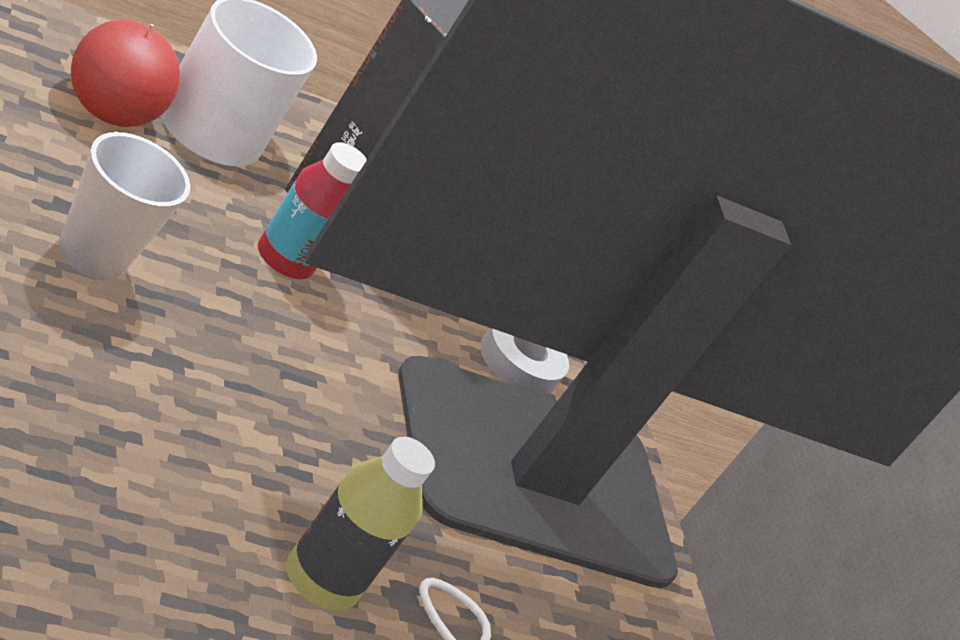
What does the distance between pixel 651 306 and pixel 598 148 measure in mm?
129

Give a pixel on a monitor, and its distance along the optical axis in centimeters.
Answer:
(660,248), 137.5 centimeters

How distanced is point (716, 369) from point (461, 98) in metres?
0.314

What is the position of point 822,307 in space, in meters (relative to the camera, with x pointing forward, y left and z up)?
(1.432, -0.242, 0.009)

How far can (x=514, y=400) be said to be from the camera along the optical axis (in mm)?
1549

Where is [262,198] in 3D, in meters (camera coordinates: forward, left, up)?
(1.588, 0.170, 0.095)

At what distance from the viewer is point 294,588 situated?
1.287 meters

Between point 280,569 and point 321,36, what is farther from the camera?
point 321,36

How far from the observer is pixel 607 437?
4.761 ft

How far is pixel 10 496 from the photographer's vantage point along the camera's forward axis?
1.216 meters

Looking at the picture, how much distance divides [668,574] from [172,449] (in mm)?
392

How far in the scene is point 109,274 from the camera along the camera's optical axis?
1.408m

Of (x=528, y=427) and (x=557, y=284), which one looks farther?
(x=528, y=427)

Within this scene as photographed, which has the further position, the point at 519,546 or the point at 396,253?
the point at 519,546

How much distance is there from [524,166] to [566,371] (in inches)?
12.65

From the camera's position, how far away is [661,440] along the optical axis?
284.1 centimetres

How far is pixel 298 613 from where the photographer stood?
1273mm

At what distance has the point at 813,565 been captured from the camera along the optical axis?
6.526 ft
